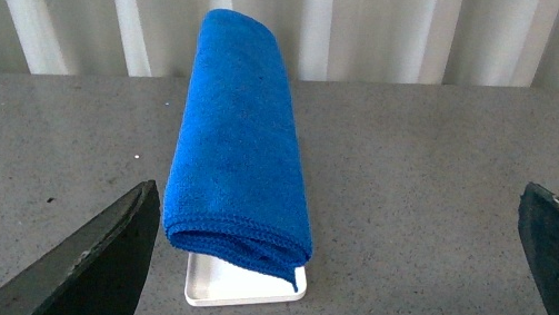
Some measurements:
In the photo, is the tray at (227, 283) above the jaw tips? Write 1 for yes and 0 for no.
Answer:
0.
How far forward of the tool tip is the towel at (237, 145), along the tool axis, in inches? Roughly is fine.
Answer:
~8 in.
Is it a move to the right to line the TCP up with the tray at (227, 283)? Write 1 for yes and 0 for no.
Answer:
0
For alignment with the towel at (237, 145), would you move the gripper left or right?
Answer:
Left.
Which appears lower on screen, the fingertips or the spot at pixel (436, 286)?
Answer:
The spot at pixel (436, 286).
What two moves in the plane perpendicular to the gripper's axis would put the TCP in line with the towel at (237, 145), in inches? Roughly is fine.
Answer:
Left 2 in, down 5 in.
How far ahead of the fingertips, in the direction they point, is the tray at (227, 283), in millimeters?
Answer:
~186 mm.
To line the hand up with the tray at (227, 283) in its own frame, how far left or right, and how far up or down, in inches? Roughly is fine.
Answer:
Left 3 in, down 10 in.
